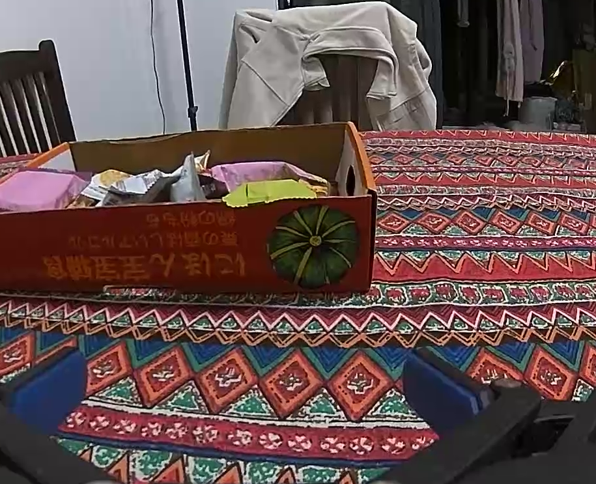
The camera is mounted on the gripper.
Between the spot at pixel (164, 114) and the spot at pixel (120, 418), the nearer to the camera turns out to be the spot at pixel (120, 418).
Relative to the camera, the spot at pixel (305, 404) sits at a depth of twenty-three centimetres.
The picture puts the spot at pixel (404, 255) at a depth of thirty-seven centimetres.
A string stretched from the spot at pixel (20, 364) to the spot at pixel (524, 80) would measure three hundred forty-three centimetres.
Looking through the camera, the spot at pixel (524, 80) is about two hundred ninety-six centimetres away.
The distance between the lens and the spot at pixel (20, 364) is twenty-six centimetres.
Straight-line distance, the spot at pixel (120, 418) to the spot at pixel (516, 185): forty-six centimetres.
